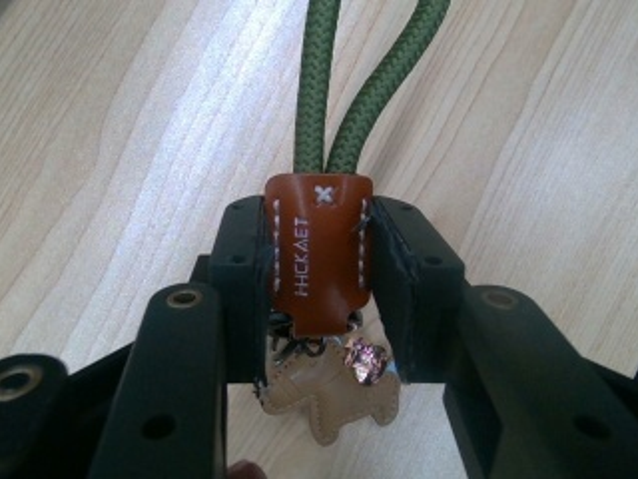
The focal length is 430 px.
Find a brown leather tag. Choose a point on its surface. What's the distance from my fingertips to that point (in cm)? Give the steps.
Where the fingertips would meet: at (310, 220), depth: about 10.8 cm
Brown leather tag: at (316, 204), depth: about 8.8 cm
Ahead = object depth - fingertip depth = 8.8 - 10.8 = -2.0 cm
Right of the fingertips: about 0.0 cm
Down from the fingertips: about -0.3 cm
Distance = sqrt(ahead^2 + right^2 + down^2) = sqrt((-2.0)^2 + 0.0^2 + (-0.3)^2) = 2.0 cm
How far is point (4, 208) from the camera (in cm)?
15.9
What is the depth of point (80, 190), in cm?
16.0
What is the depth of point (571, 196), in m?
0.170
